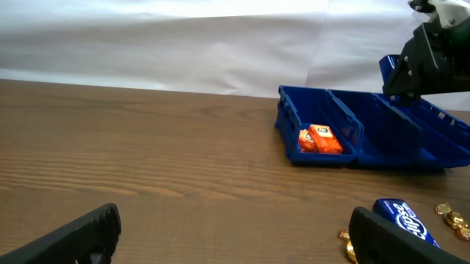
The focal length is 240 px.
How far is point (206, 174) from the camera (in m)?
0.360
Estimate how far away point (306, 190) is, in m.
0.349
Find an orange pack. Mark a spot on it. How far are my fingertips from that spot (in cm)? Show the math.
Where the fingertips would meet: pixel (230, 220), depth ≈ 9.6 cm
Orange pack: pixel (328, 146), depth ≈ 37.8 cm
Ahead = object depth - fingertip depth = 37.8 - 9.6 = 28.2 cm
Right of the fingertips ≈ 15.7 cm
Down from the fingertips ≈ -1.4 cm
Total distance = √(ahead² + right² + down²) = √(28.2² + 15.7² + (-1.4)²) = 32.3 cm
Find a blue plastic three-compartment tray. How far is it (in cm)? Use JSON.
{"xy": [413, 136], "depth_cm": 37.5}
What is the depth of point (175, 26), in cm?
51.6
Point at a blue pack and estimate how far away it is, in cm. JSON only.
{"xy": [391, 208], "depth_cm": 29.1}
